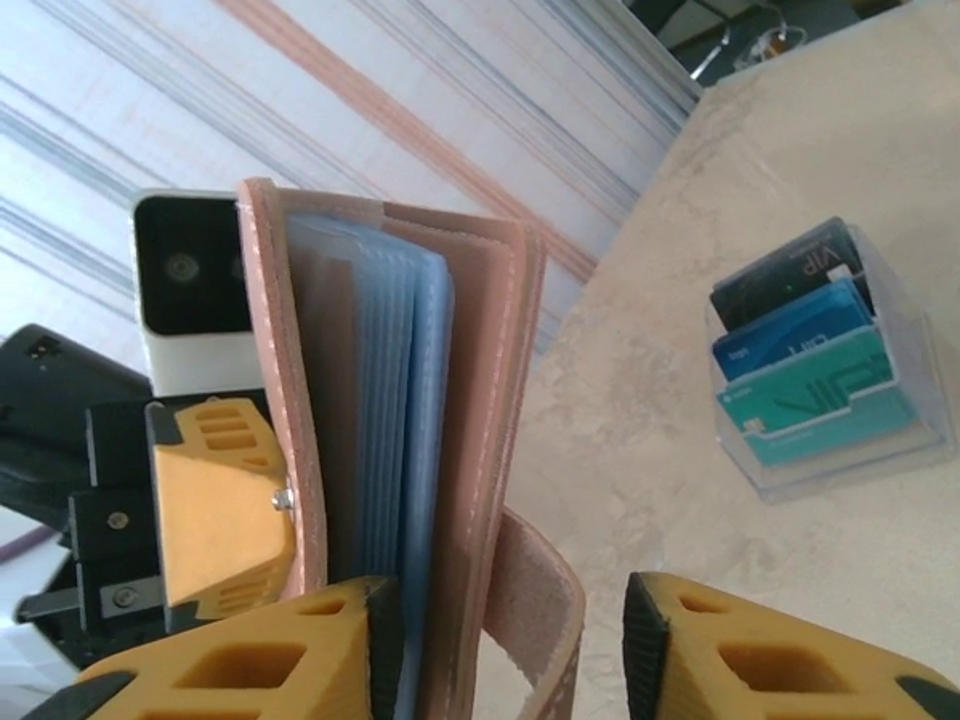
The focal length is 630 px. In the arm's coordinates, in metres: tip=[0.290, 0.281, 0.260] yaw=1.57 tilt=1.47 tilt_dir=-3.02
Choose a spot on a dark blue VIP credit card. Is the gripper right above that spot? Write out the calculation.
Dark blue VIP credit card: at (830, 310)
Where the gripper would land: (513, 602)
Error right in the image: about 0.044 m
Error up in the image: about 0.239 m
Image right, in the arm's axes = (cos(yaw), sin(yaw)) = (cos(1.57), sin(1.57)) = (0.001, 1.000)
Image up, in the arm's axes = (-sin(yaw), cos(yaw)) = (-1.000, 0.001)
Move = error right * image right + error up * image up = 0.044 * (0.001, 1.000) + 0.239 * (-1.000, 0.001) = (-0.239, 0.044) m
New position = tip + move = (0.290, 0.281) + (-0.239, 0.044) = (0.051, 0.325) m
Length of the move = sqrt((-0.239)^2 + 0.044^2) = 0.243 m
Lined up (within 0.02 m)? 0.243 >= 0.02, so no
